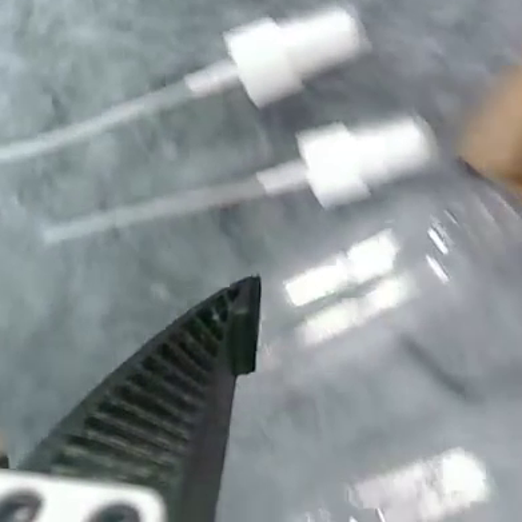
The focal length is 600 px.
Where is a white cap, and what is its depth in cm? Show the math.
Position in the image: (275, 55)
Edge pixels: (237, 72), (356, 21)
Size in pixels = √((356 − 237)² + (72 − 21)²) = 129 px
Actual size ≈ 4.4 cm
Distance = focal length × actual size ÷ size in pixels = 600 × 4.4 ÷ 129 = 20.5 cm
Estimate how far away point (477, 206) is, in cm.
21.2
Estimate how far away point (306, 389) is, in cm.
22.7
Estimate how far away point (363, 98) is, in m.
0.209
